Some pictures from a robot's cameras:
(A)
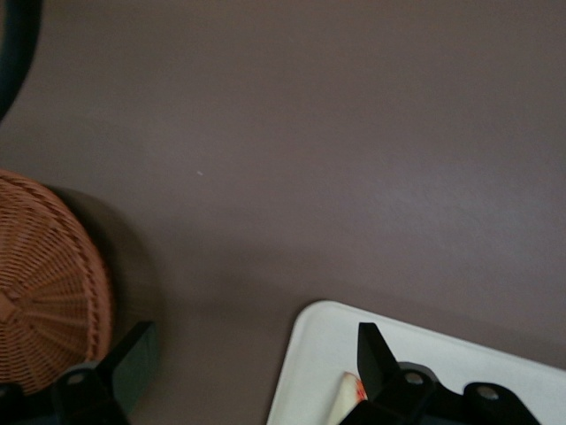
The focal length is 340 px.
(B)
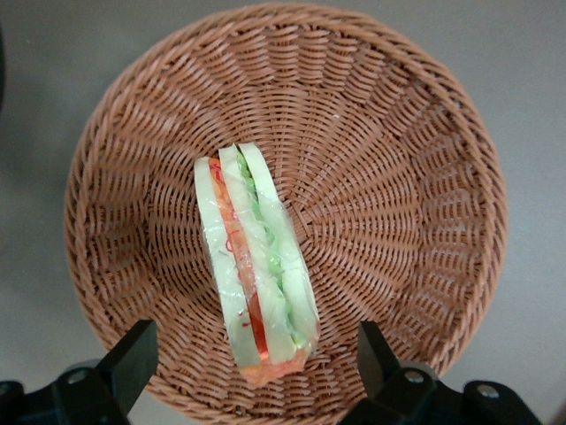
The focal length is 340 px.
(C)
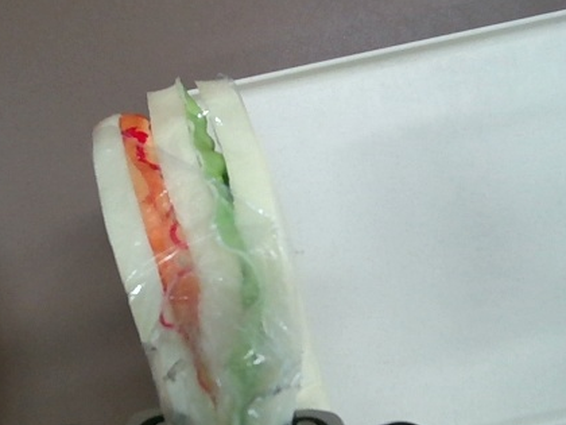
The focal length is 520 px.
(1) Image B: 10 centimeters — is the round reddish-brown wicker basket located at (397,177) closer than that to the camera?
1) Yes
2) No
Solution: 2
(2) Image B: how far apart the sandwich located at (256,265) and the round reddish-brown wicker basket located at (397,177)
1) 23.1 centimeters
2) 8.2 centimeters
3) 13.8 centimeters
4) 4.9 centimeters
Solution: 3
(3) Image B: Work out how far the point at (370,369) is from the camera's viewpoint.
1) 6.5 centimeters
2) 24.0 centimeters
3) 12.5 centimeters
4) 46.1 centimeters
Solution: 3
